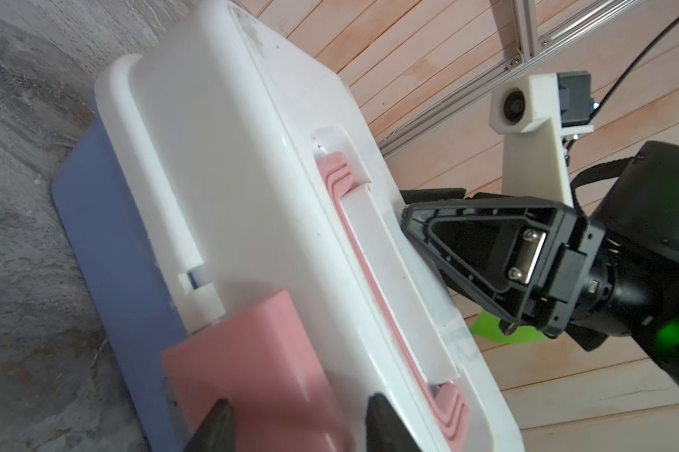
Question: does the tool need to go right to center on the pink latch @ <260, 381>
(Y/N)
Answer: N

